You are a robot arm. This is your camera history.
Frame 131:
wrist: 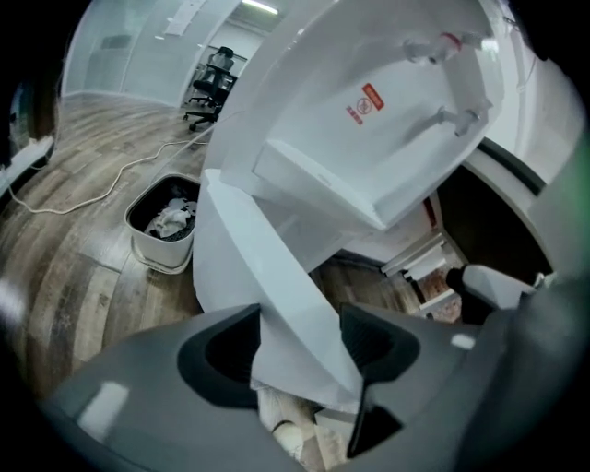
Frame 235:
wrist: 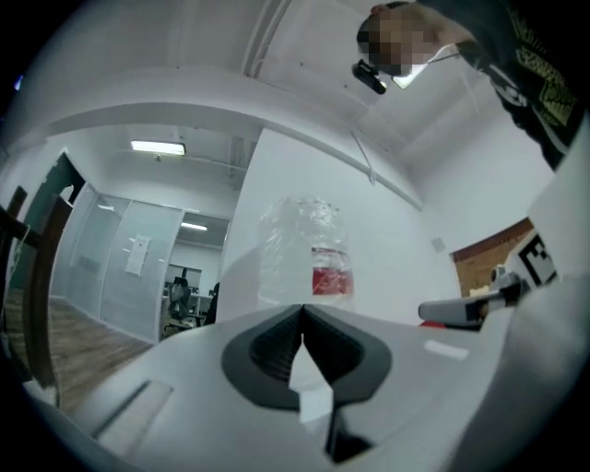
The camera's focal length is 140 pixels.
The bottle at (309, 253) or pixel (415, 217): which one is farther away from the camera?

pixel (415, 217)

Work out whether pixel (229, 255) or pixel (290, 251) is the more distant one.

pixel (229, 255)

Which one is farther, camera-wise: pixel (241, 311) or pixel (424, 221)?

pixel (424, 221)

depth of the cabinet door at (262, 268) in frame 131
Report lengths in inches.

3.8 inches

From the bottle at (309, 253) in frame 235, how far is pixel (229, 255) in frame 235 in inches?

12.5 inches

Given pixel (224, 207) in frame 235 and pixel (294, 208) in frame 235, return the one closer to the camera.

pixel (294, 208) in frame 235

